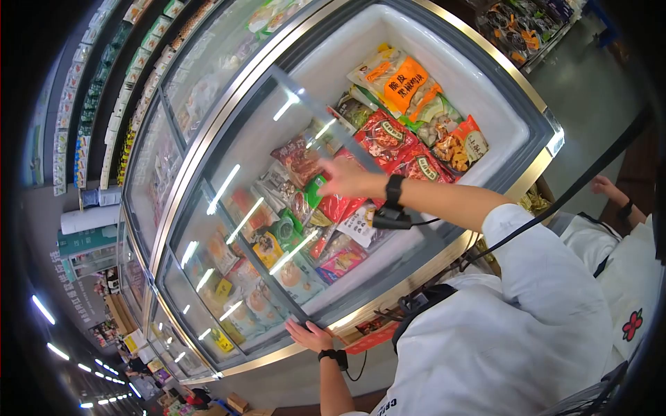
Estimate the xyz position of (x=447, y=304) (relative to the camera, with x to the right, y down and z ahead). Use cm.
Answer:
(20.0, 18.0, 35.4)

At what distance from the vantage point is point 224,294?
1.094 m

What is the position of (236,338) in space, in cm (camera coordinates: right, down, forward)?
(-64.7, 75.7, 99.1)

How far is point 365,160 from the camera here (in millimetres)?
498

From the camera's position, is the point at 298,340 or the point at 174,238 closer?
the point at 298,340

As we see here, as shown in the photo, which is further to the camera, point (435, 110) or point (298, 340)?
point (435, 110)

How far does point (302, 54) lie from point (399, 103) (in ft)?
1.300

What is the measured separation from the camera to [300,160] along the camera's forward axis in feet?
2.694

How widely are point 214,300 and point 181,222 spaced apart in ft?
1.811

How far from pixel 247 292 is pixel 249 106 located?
846mm

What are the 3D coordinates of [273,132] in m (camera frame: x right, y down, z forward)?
(-0.283, -0.318, 0.778)

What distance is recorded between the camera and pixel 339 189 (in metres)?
0.377

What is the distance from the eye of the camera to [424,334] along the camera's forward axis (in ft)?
1.111

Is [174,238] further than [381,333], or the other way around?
[174,238]

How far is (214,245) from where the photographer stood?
102.4 centimetres

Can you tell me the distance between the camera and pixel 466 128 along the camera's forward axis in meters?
0.688

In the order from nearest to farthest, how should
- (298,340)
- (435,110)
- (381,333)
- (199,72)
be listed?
(298,340), (381,333), (435,110), (199,72)

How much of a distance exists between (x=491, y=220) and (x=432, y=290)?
0.293 metres

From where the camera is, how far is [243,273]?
3.603 ft

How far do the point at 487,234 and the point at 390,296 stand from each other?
0.329m

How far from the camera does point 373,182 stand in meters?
0.366

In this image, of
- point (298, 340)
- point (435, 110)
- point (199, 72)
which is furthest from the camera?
point (199, 72)

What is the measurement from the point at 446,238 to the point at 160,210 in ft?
4.933
